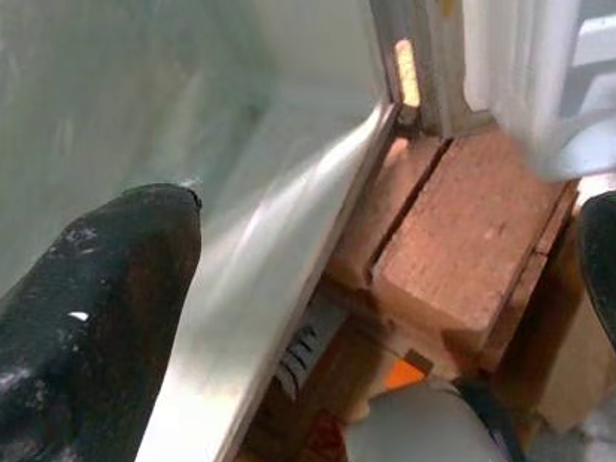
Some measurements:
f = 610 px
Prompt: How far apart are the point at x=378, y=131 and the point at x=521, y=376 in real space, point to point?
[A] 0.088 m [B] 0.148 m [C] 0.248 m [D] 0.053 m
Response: C

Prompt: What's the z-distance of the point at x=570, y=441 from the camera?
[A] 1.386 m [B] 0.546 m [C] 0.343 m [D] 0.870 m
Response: B

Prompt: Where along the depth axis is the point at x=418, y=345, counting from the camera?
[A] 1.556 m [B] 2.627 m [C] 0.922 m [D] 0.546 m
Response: D

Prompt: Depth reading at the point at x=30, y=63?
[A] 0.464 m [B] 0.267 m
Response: B

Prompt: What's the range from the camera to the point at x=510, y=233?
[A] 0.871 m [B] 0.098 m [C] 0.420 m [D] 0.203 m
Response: C

